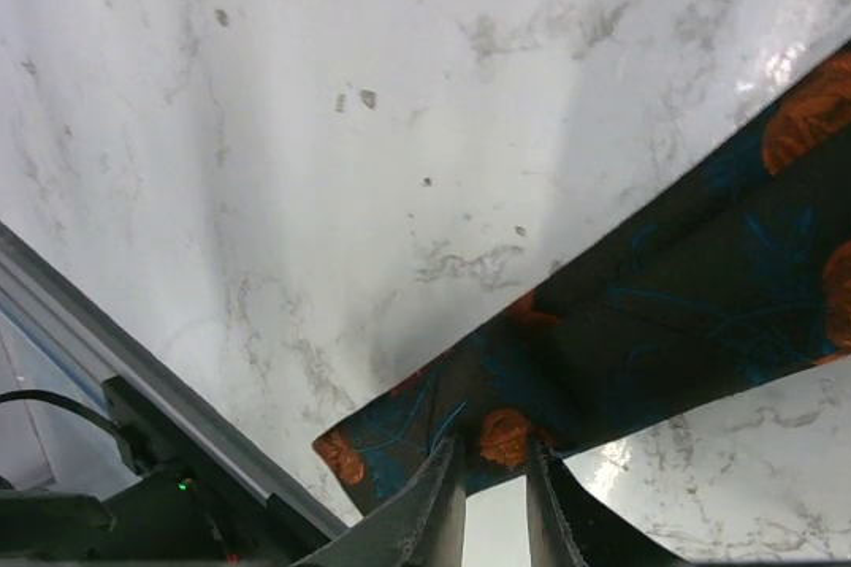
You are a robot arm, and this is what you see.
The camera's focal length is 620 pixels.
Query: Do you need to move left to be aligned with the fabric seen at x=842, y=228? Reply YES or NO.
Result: NO
